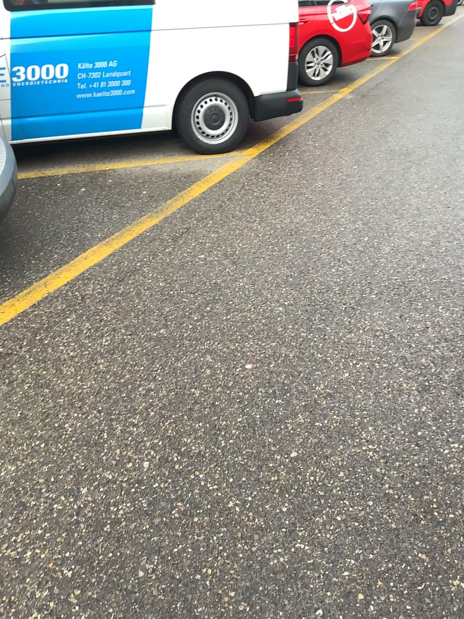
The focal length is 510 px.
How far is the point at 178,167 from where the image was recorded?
4.52 m

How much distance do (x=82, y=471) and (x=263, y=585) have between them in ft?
2.39

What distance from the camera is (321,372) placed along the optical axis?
7.29ft

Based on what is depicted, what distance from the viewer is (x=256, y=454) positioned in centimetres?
185

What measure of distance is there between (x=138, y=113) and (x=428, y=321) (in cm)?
307

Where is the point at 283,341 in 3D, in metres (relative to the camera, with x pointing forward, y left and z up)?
(2.41, -0.24, -0.18)

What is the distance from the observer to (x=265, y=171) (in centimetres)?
438

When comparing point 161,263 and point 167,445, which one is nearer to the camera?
point 167,445

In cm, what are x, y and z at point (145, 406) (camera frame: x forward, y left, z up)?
(206, 34, -41)

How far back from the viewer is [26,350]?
235cm

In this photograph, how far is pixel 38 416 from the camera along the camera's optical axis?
201 centimetres

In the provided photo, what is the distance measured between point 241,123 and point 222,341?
2.97 metres

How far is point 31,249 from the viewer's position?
322 cm

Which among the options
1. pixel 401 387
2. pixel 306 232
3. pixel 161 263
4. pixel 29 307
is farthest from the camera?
pixel 306 232

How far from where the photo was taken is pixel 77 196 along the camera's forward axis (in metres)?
3.99

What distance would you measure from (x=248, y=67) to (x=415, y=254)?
8.11 ft

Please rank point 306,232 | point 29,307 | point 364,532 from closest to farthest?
point 364,532 → point 29,307 → point 306,232

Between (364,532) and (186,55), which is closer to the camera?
(364,532)

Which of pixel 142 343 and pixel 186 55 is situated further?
pixel 186 55

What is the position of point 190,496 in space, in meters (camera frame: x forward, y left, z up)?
(1.70, 0.13, -0.64)

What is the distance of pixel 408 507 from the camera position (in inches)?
65.0

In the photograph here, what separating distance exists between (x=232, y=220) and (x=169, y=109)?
148 centimetres

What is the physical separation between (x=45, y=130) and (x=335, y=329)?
121 inches
